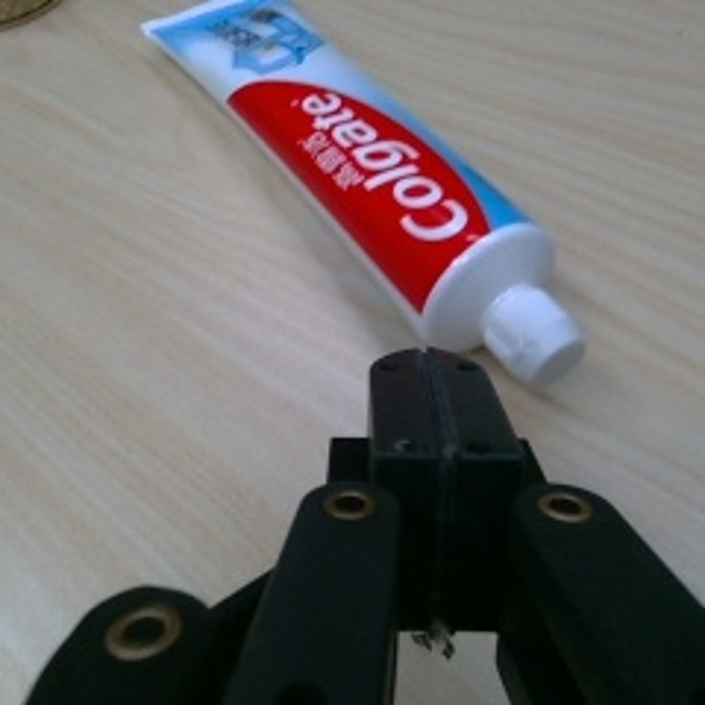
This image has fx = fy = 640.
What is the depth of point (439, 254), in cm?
14.1
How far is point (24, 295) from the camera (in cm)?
18.9
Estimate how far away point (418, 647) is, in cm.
11.2
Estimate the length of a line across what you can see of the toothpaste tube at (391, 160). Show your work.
Physical span ≈ 3.5 cm
Endpoints: (331, 221), (425, 128)
Apparent span = √((425 - 331)² + (221 - 128)²) = 132 px
